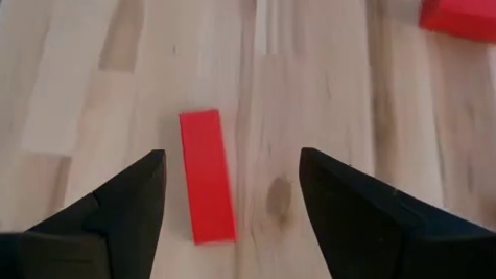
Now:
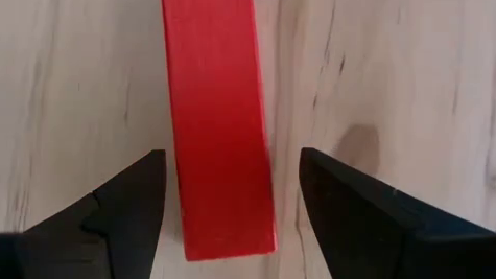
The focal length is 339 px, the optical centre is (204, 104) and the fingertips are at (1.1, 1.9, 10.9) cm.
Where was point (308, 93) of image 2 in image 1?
[253, 161]
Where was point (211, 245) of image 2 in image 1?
[206, 235]
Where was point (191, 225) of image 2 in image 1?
[194, 224]
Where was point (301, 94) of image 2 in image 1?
[249, 162]
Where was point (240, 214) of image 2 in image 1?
[218, 219]
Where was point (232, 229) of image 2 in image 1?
[214, 226]
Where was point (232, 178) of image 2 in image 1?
[213, 201]
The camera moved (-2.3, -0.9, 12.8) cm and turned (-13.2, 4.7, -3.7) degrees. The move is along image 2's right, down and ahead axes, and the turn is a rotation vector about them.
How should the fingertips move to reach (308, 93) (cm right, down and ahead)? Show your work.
Same point in image 1: (253, 161)
Lens distortion: small
With the camera's turn undone = (253, 161) rotated by (13.2, -4.7, 3.7) degrees = (223, 84)
Disparity in x = 223 - 308 = -85 px
Pixels from centre = 223 - 204 = 19 px
Depth = (focal length * move right - pixels from centre * move ahead) / disparity = (339 * (-2.3) - 19 * 12.8) / (-85) = (-779.7 - 243.2) / (-85) = -1022.9 / (-85) = 12.0 cm
Right of the camera = (x - centre x) * depth / focal length = (308 - 204) * 12.0 / 339 = 3.7 cm
Down from the camera = (y - centre y) * depth / focal length = (93 - 104) * 12.0 / 339 = -0.4 cm
From the fingertips = (right, down, depth) - fingertips = (3.7, -0.4, 12.0) - (1.1, 1.9, 10.9) = (2.6, -2.3, 1.1) cm
Between the fingers? no
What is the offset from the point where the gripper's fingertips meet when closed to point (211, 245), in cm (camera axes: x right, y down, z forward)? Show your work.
Same point in image 1: (206, 235)
Lens distortion: small
With the camera's turn undone = (206, 235) rotated by (13.2, -4.7, 3.7) degrees = (173, 151)
Disparity in y = 151 - 245 = -94 px
Pixels from centre = 151 - 104 = 47 px
Depth = (focal length * move down - pixels from centre * move ahead) / disparity = (339 * (-0.9) - 47 * 12.8) / (-94) = (-305.1 - 601.6) / (-94) = -906.7 / (-94) = 9.6 cm
Right of the camera = (x - centre x) * depth / focal length = (211 - 204) * 9.6 / 339 = 0.2 cm
Down from the camera = (y - centre y) * depth / focal length = (245 - 104) * 9.6 / 339 = 4.0 cm
From the fingertips = (right, down, depth) - fingertips = (0.2, 4.0, 9.6) - (1.1, 1.9, 10.9) = (-0.9, 2.1, -1.3) cm
Between the fingers? maybe
